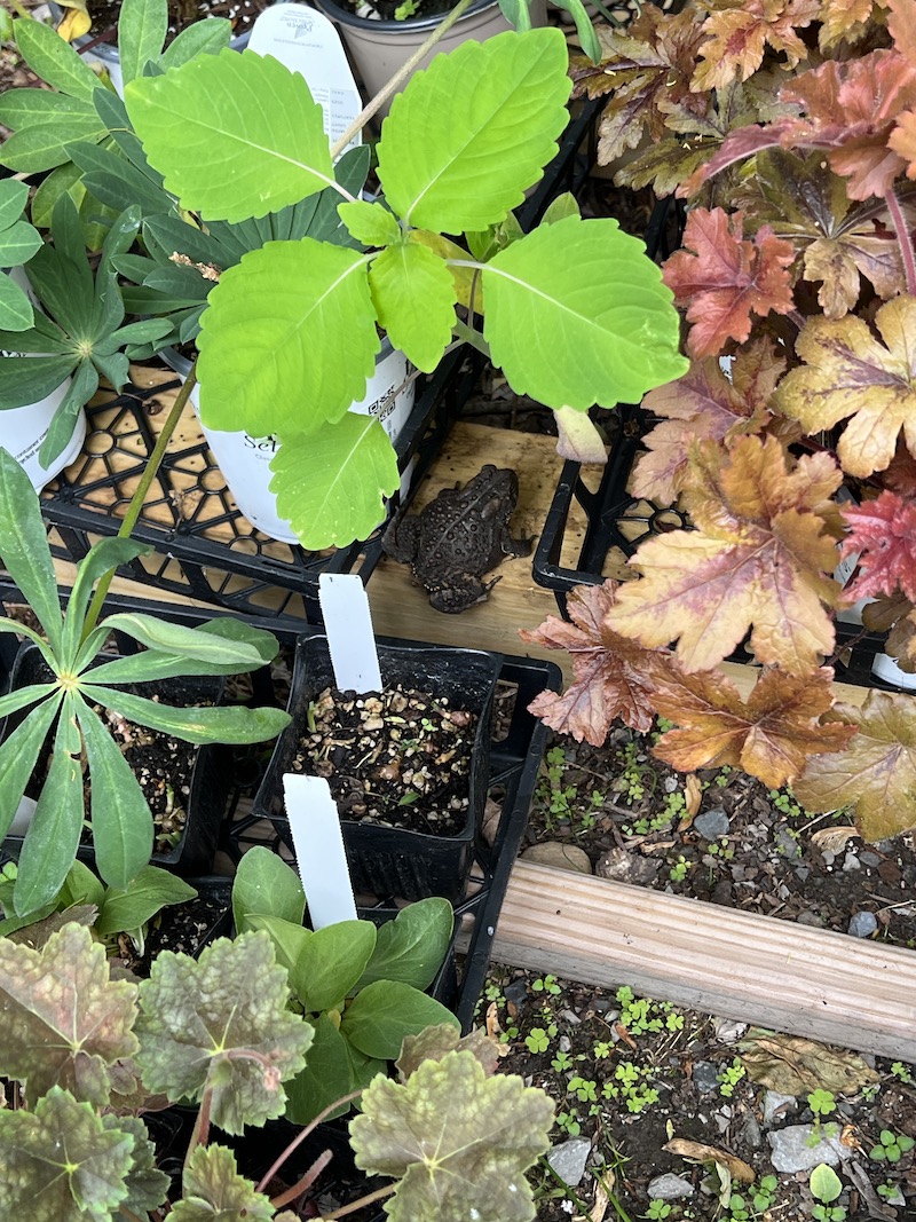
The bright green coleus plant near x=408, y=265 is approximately 0.215 meters in width.
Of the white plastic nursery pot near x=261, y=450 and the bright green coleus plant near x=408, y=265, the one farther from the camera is the white plastic nursery pot.
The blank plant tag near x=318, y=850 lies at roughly 0.708 meters from the camera.
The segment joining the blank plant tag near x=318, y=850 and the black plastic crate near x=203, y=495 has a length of 0.272 meters.
